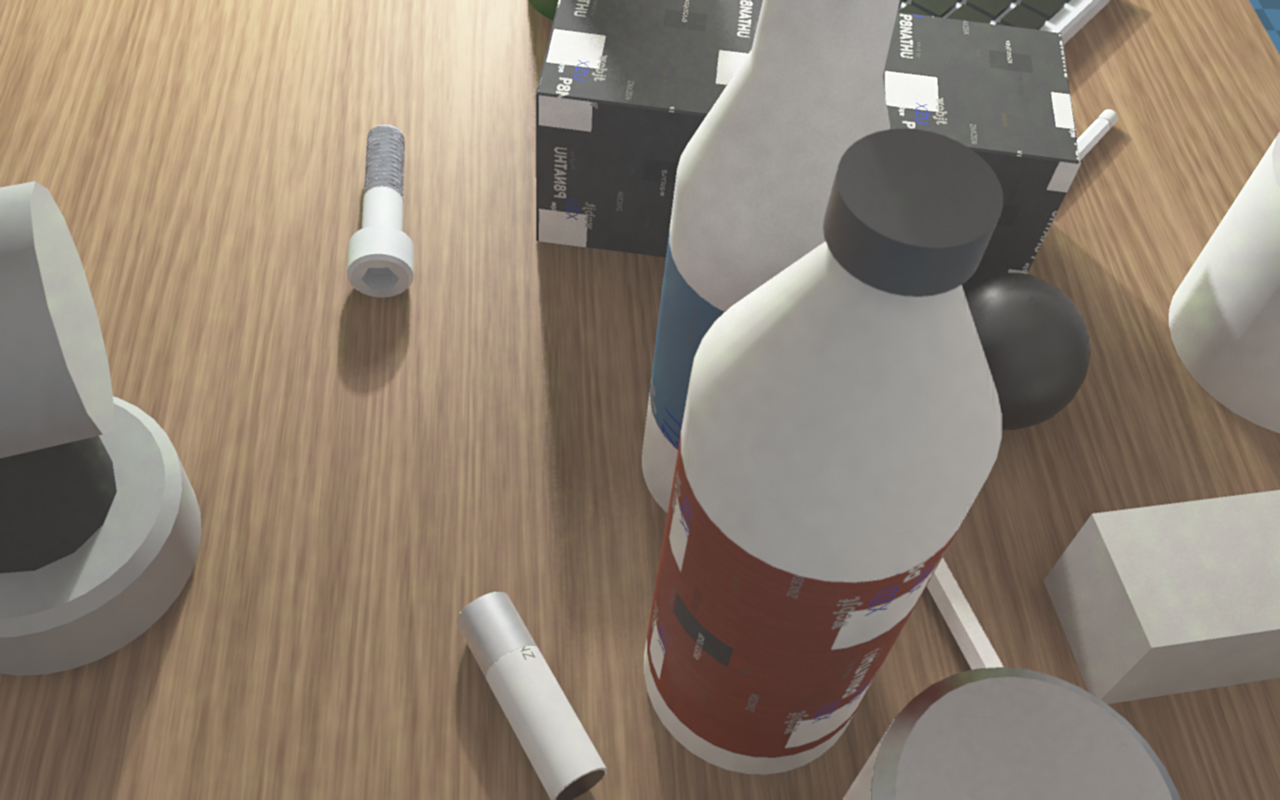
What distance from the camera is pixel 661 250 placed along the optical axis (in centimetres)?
48.7

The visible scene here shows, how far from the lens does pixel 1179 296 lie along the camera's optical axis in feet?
1.589

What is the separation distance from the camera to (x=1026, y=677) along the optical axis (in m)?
0.263

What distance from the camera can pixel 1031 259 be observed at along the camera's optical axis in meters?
0.468

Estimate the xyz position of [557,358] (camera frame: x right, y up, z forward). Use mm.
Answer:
(-31, 16, 458)

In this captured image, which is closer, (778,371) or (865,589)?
(778,371)

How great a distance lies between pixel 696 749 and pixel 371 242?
0.219 metres

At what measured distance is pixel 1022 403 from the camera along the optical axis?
0.416 meters

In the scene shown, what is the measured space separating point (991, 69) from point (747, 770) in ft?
0.885

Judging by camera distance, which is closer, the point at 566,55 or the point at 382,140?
the point at 566,55

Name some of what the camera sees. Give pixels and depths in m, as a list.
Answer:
- battery [530,697]: 0.361 m
- bottle [826,461]: 0.243 m

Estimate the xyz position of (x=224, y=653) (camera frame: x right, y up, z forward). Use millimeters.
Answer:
(-131, -80, 381)

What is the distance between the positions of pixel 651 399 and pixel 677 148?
0.103 meters

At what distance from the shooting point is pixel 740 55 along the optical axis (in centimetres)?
44.9

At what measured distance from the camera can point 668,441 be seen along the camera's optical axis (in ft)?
1.284

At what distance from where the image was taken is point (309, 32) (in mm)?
558

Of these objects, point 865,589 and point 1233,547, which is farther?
point 1233,547
